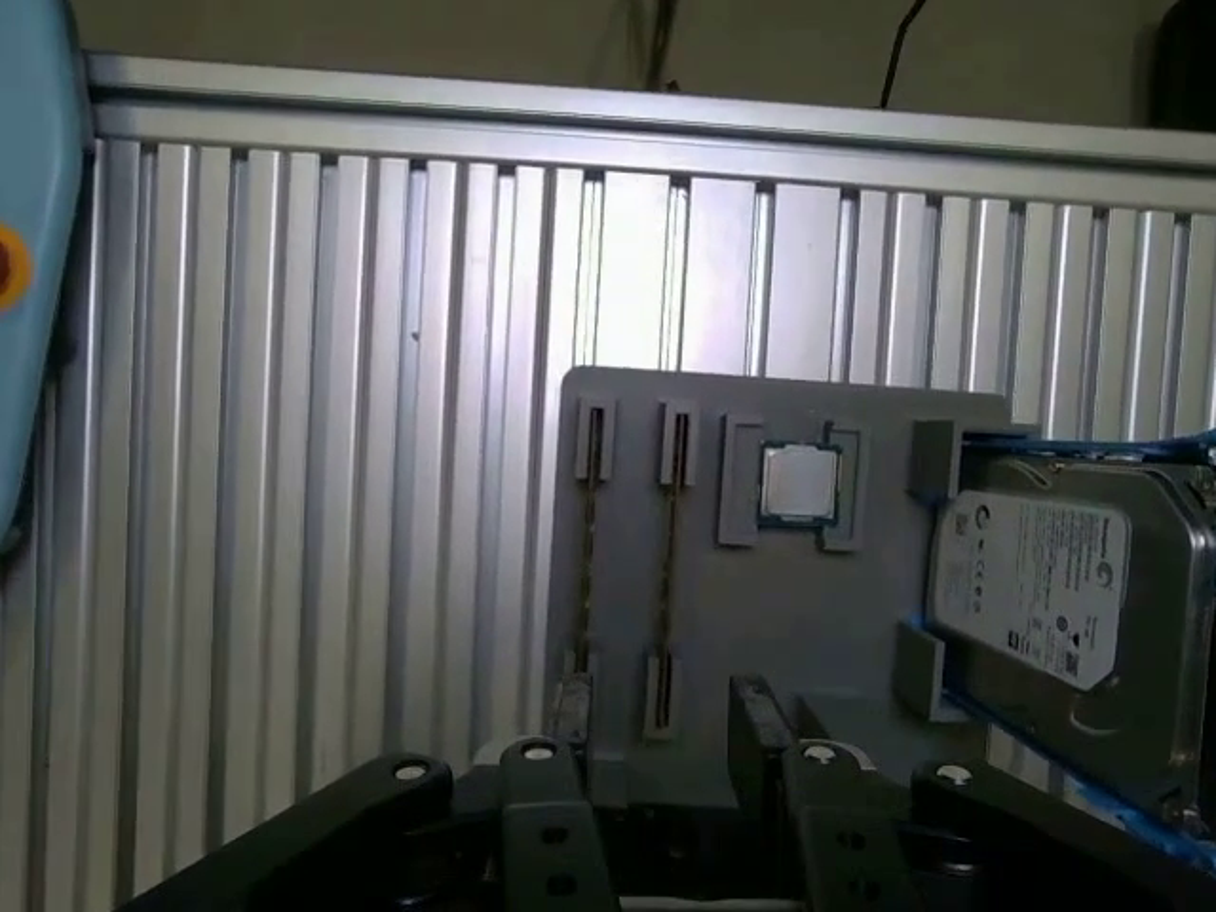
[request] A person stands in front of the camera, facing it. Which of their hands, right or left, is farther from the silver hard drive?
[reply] right
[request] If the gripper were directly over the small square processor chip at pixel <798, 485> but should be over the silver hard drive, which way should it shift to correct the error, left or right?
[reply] right
